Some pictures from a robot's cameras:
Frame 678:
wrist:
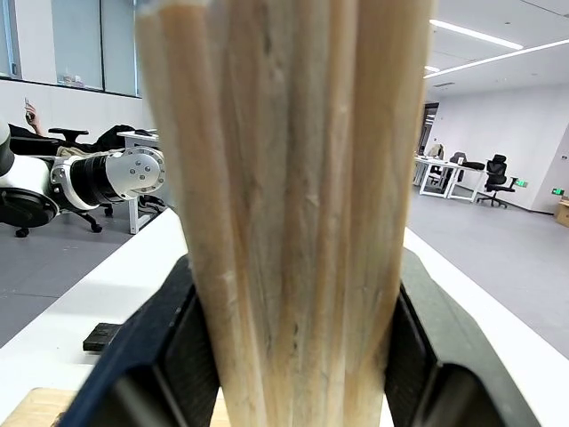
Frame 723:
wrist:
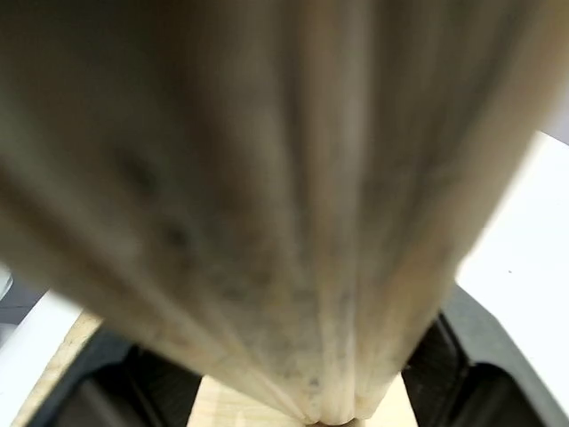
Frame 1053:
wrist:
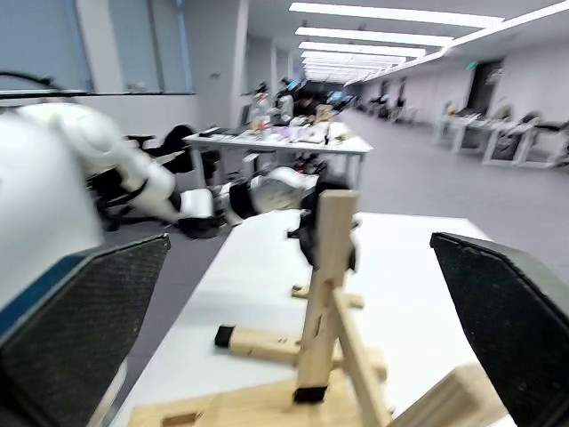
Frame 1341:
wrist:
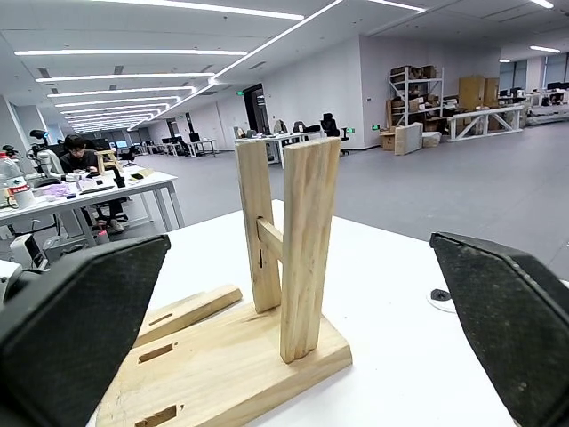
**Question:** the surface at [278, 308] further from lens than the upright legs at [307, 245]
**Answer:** Yes.

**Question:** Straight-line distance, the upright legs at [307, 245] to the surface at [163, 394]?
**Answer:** ~21 cm.

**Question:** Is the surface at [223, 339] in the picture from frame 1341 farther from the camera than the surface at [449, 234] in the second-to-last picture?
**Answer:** Yes.

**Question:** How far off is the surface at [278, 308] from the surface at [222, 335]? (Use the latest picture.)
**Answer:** ~8 cm.

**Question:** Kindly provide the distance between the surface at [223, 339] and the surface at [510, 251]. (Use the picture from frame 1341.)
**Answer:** ~32 cm.

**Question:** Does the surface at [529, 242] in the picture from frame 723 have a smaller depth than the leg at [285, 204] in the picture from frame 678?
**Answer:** No.

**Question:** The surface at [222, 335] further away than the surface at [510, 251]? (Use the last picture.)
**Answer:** Yes.

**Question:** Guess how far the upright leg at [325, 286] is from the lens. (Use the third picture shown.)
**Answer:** ~28 cm.

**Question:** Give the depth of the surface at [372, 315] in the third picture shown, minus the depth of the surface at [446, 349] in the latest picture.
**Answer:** 18 cm.

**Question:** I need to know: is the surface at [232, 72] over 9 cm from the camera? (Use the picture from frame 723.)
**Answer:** No.

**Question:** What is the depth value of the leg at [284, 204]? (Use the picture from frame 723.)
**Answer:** ~6 cm.

